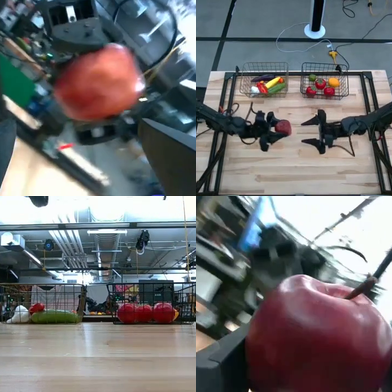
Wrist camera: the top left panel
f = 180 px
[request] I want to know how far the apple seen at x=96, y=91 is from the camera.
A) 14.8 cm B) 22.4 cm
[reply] A)
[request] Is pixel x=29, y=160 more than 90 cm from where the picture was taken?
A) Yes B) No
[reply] B)
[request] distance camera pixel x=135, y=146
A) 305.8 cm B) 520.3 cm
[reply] B)
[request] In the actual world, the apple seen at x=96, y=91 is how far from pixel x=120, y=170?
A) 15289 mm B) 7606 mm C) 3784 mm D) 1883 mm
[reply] C)
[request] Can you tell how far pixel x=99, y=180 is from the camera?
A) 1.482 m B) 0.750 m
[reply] B)
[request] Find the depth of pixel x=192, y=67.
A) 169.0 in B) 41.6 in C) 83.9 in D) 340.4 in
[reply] A)
